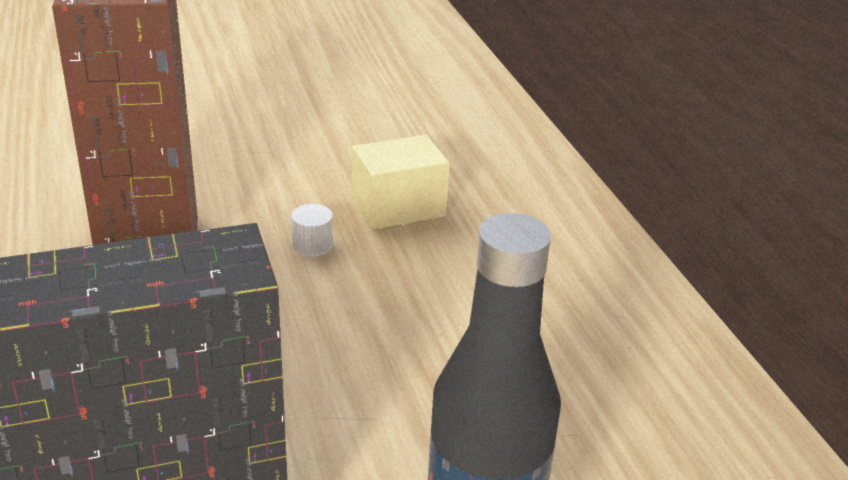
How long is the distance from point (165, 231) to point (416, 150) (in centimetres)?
21.2

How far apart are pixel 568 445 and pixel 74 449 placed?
1.009ft

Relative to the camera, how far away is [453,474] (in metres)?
0.48

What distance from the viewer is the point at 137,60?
68.7 cm

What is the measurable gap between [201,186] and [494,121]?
29.3cm

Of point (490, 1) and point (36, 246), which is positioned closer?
point (36, 246)

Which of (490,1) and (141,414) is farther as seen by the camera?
(490,1)

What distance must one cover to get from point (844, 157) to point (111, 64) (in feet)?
6.66

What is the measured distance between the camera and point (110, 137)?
716 mm

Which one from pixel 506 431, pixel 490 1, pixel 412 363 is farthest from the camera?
pixel 490 1

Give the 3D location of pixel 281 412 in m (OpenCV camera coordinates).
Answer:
(-0.070, 0.084, 0.508)

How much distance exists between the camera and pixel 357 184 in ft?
2.80

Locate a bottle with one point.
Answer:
[499,366]

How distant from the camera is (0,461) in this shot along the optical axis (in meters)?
0.47

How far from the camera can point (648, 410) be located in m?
0.68

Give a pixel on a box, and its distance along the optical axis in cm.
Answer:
[128,115], 70.9 cm

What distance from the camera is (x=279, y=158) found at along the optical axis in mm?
930

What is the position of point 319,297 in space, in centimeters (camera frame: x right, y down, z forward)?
(-7.7, 4.2, 76.6)

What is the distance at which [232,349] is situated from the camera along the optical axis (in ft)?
1.56
